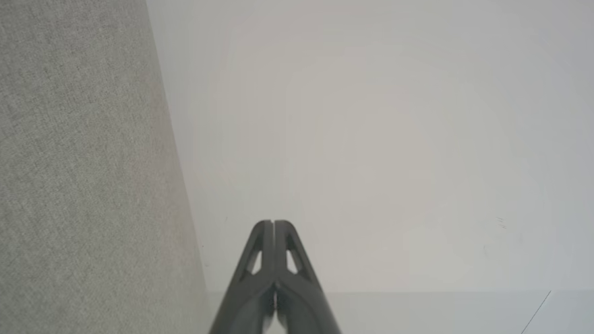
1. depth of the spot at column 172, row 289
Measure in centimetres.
36.0 centimetres.
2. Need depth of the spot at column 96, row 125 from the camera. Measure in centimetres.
22.0 centimetres.
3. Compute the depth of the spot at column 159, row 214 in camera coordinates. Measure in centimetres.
32.6 centimetres.
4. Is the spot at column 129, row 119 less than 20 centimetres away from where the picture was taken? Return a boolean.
False
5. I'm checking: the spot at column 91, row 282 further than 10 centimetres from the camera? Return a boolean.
True
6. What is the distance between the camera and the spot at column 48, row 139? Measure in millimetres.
175 millimetres.
